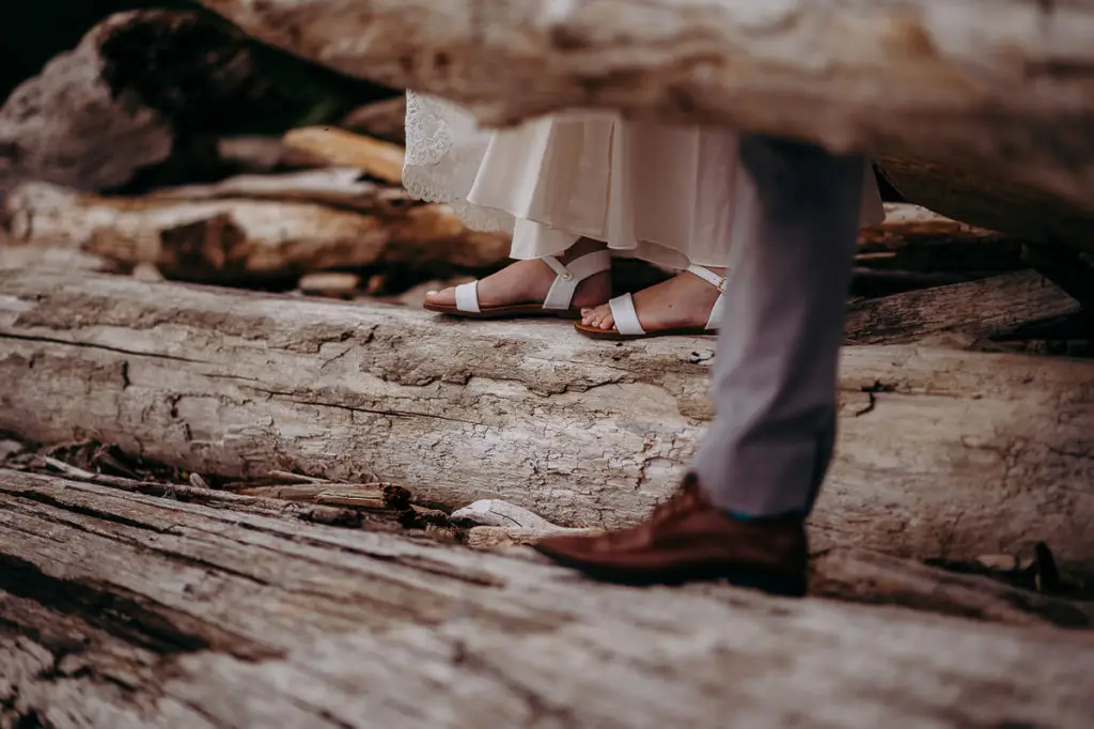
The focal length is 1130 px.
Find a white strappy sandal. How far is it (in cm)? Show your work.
Position in the image: (549, 304)
Edge pixels: (428, 310), (610, 268)
Apparent size = sqrt((610 - 428)^2 + (310 - 268)^2) = 187 px
True size ≈ 27.9 cm
Distance = focal length * true size / apparent size = 1130 * 27.9 / 187 = 168.6 cm
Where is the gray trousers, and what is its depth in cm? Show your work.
Position in the image: (782, 329)
Edge pixels: (756, 513), (809, 145)
Apparent size = sqrt((809 - 756)^2 + (513 - 145)^2) = 372 px
True size ≈ 36.5 cm
Distance = focal length * true size / apparent size = 1130 * 36.5 / 372 = 110.9 cm
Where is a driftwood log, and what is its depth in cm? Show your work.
Position in the image: (957, 309)
Edge pixels: (848, 324), (1078, 303)
Apparent size = sqrt((1078 - 848)^2 + (324 - 303)^2) = 231 px
True size ≈ 31.8 cm
Distance = focal length * true size / apparent size = 1130 * 31.8 / 231 = 155.6 cm
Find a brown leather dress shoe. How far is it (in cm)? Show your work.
Position in the image: (692, 547)
Edge pixels: (535, 545), (807, 549)
Apparent size = sqrt((807 - 535)^2 + (549 - 545)^2) = 272 px
True size ≈ 28.0 cm
Distance = focal length * true size / apparent size = 1130 * 28.0 / 272 = 116.3 cm
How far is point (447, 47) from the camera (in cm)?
108.4
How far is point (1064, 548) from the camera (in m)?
1.315
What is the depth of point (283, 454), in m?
1.714
